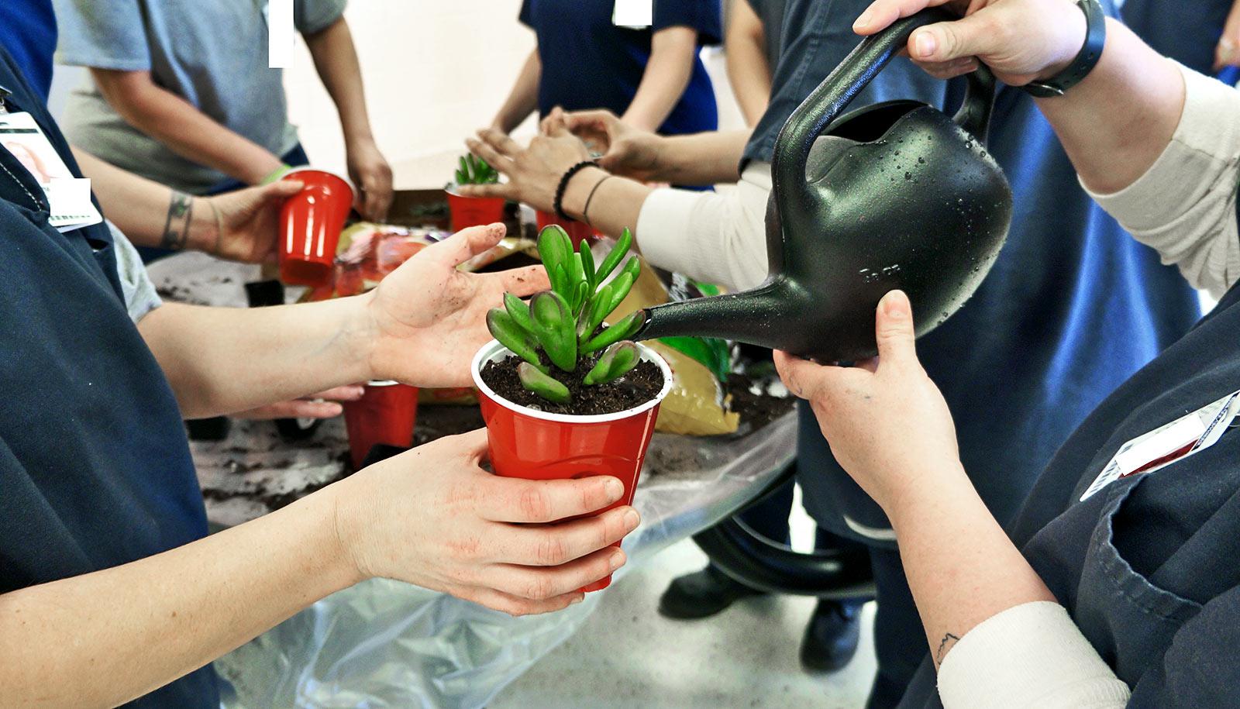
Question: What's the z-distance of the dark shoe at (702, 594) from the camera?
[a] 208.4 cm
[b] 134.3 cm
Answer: b

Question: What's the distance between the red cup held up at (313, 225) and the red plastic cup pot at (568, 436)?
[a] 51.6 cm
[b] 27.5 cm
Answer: a

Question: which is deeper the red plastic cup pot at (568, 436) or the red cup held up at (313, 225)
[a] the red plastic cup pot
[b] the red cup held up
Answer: b

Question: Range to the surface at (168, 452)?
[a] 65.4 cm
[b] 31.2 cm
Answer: a

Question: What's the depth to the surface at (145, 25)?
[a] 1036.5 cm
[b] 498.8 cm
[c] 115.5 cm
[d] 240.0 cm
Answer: c

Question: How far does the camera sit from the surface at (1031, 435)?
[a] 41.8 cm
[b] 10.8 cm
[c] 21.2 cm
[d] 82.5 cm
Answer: d

